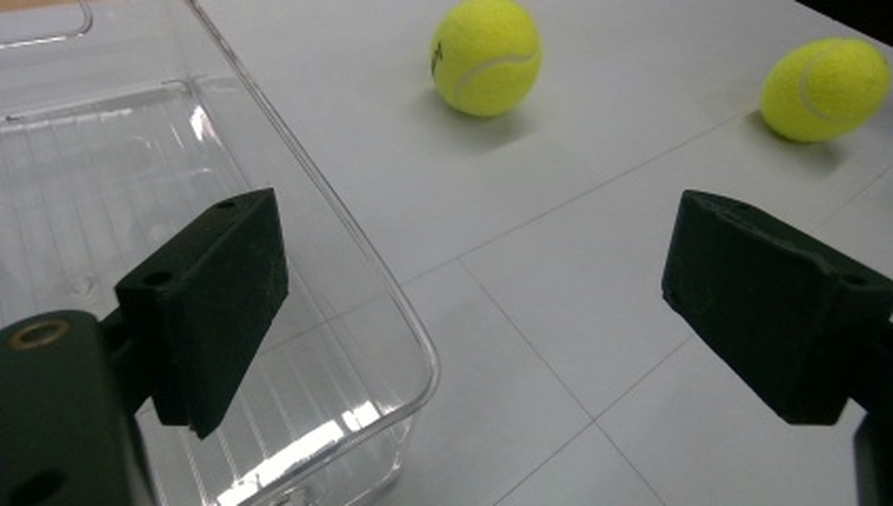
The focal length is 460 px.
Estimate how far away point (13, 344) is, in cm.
6.0
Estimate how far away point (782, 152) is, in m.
0.319
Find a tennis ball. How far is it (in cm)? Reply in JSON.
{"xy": [826, 85], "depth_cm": 28.5}
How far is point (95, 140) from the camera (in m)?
0.229
